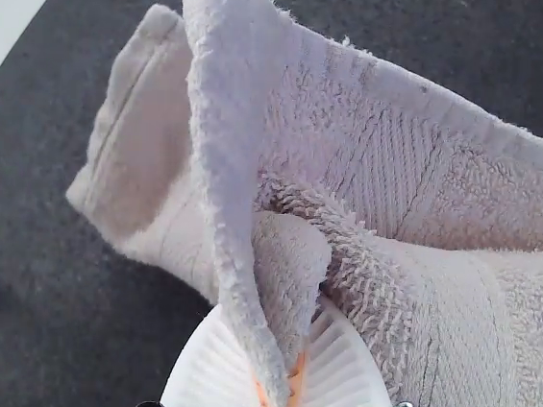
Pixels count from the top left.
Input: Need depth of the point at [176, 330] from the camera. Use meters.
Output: 0.236 meters
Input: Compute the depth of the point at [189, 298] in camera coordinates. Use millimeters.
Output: 239 millimeters
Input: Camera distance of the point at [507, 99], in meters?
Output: 0.201 meters
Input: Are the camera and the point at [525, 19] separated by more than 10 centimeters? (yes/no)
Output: yes
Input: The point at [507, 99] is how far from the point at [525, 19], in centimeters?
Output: 4.8 centimeters
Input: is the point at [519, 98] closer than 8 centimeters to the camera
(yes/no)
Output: no
